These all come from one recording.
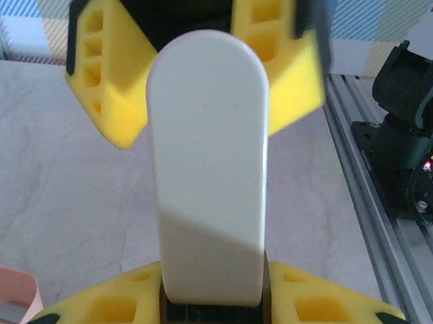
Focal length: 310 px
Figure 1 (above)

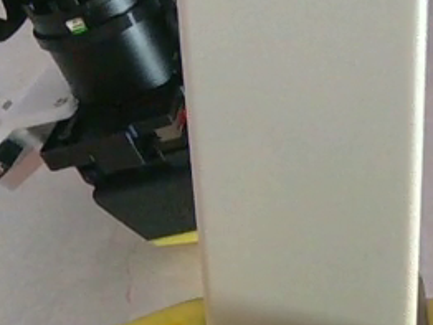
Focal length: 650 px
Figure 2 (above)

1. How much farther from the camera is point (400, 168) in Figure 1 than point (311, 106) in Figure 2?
0.328m
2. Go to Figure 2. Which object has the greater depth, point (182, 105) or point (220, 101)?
Point (182, 105)
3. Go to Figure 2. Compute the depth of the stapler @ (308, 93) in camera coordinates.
0.064m
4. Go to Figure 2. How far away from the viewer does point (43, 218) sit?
0.407m
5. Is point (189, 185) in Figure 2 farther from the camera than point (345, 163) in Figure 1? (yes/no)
No
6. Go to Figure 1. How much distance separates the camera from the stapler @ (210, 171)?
0.066m
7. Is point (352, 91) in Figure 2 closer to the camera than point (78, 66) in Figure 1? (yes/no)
Yes
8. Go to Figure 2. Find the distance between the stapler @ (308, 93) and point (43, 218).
0.362m
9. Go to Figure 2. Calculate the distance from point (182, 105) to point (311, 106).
0.216m
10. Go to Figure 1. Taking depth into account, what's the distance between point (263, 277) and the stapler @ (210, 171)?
0.033m
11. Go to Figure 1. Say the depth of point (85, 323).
0.066m
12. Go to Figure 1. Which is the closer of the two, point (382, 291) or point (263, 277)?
Point (263, 277)
